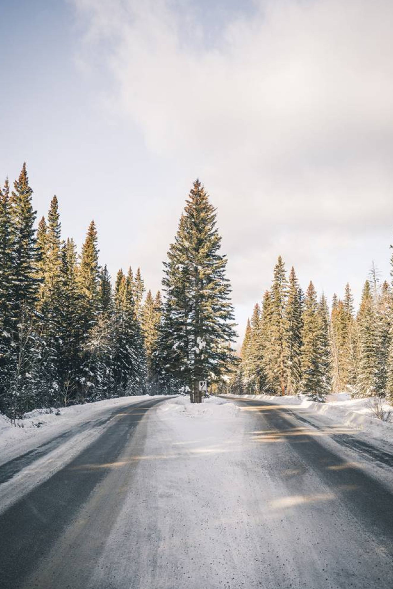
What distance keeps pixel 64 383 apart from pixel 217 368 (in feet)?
43.5

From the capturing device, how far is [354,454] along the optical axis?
698cm

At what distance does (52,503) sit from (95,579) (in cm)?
204

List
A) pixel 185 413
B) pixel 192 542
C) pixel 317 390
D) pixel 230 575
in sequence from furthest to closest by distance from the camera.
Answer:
1. pixel 317 390
2. pixel 185 413
3. pixel 192 542
4. pixel 230 575

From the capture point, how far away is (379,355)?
39542 millimetres

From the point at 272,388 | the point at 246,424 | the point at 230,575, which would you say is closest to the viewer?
the point at 230,575

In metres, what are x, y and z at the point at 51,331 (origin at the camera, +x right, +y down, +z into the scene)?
(-12.81, 3.30, 27.55)

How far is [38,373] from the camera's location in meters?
22.9

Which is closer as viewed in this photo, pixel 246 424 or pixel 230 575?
pixel 230 575

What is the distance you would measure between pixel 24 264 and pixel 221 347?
16310 millimetres

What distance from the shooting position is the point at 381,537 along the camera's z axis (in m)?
3.60

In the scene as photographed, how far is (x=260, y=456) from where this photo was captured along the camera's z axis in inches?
270

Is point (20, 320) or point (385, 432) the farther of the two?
point (20, 320)

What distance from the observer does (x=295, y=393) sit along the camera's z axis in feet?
126

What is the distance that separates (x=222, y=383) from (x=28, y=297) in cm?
1570

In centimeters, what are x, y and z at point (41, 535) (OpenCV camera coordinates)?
(-190, 295, 373)

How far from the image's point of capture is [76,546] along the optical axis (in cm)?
351

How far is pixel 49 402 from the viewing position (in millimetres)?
25995

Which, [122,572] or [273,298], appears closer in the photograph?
[122,572]

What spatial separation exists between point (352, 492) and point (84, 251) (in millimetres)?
36705

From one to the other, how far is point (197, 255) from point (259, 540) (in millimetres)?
18732

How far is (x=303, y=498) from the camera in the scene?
4719mm

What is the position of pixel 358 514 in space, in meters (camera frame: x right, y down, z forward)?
(2.22, 3.01, 4.15)
